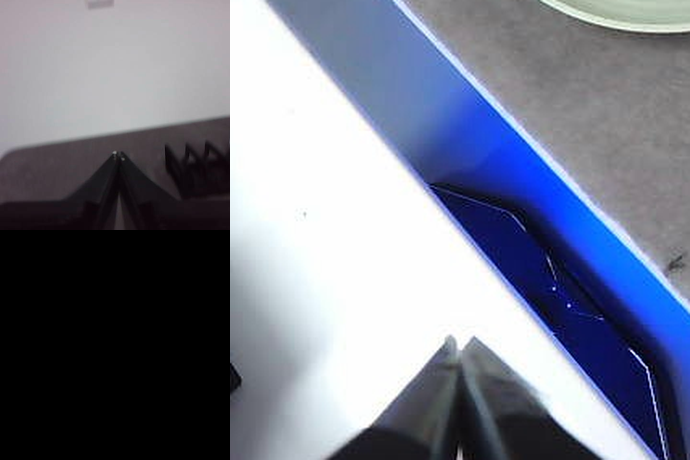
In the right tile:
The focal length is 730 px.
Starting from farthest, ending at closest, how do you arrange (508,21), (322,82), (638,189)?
(322,82) > (508,21) > (638,189)

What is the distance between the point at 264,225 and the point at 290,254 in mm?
21

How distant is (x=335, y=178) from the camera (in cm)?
35.4

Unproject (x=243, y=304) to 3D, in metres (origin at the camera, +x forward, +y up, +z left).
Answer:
(0.360, -0.037, 0.107)

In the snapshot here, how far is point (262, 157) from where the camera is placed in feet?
1.21

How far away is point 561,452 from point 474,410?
1.8 centimetres

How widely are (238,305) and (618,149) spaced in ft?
0.65

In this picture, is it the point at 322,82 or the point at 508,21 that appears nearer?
the point at 508,21

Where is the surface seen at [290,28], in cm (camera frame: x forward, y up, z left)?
(37.8, 10.5, 8.8)

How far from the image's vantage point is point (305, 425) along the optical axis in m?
0.34

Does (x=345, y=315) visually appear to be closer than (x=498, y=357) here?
No

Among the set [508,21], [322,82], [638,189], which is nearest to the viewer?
[638,189]

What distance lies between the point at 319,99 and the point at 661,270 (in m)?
0.18

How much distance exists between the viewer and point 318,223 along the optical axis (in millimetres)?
352

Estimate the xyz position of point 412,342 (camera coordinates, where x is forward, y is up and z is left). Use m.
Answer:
(0.332, -0.052, 0.021)

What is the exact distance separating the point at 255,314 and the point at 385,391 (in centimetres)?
7.8

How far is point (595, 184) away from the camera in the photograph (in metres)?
0.32

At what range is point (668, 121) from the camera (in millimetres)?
312

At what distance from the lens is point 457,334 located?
0.33m

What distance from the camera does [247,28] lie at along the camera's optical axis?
38.4 cm

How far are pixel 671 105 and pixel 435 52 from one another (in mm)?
121

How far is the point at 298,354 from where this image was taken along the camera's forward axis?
34.8 cm
